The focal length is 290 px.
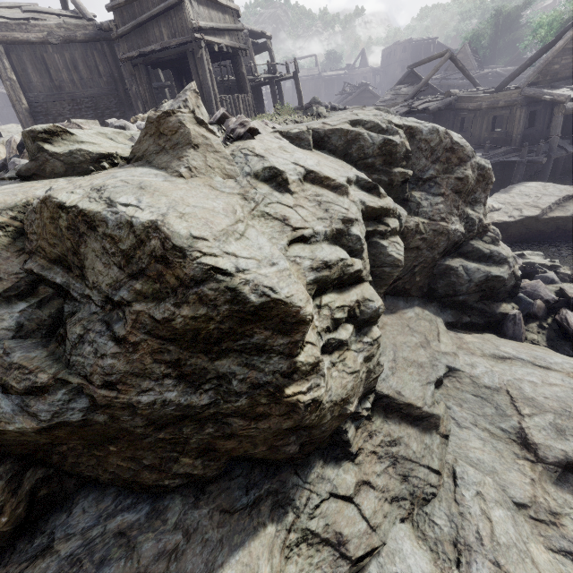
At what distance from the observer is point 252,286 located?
102 inches

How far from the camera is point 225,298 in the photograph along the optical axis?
2586mm

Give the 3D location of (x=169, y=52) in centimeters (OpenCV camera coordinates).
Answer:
(-442, -885, 1083)

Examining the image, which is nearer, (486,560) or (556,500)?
(486,560)

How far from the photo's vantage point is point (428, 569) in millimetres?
3885

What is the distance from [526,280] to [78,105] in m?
23.1

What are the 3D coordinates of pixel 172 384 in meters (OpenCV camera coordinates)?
(-1.11, 0.95, 2.78)

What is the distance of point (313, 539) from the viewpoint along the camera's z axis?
13.0ft

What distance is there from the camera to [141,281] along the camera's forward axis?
2.69 meters

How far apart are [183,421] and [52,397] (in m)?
1.20

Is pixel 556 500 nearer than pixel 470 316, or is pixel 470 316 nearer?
pixel 556 500

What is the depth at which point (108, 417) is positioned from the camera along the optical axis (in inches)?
110

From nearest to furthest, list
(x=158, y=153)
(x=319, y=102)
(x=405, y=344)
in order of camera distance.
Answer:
(x=158, y=153) < (x=405, y=344) < (x=319, y=102)

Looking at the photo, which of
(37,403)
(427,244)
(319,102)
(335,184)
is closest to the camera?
(37,403)

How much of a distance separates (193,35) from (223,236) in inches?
448

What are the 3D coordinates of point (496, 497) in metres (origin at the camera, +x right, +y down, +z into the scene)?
(3.28, 3.29, 4.47)

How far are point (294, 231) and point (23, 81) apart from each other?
2009cm

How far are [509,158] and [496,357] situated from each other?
15443mm

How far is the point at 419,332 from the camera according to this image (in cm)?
680

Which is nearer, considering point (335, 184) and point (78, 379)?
point (78, 379)

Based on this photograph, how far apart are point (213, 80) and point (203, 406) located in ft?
41.4

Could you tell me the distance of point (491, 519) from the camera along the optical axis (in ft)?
13.8

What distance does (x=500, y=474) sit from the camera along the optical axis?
482 centimetres
